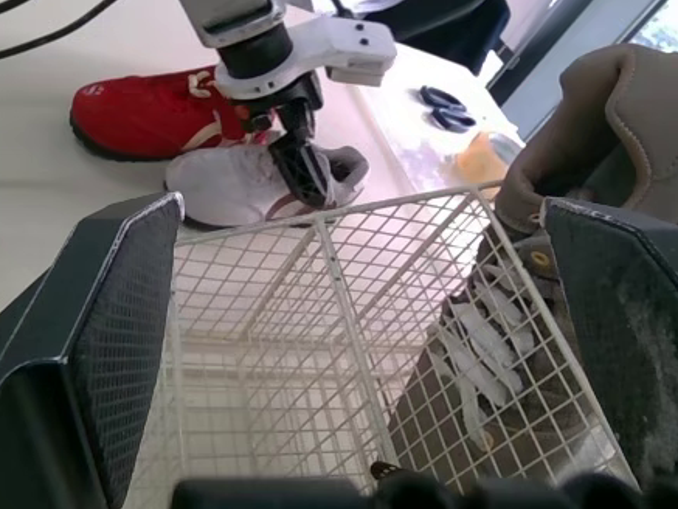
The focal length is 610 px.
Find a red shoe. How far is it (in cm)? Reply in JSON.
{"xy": [137, 118], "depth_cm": 42.8}
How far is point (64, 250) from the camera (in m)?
0.072
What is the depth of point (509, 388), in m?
0.262
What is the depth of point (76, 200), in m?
0.402
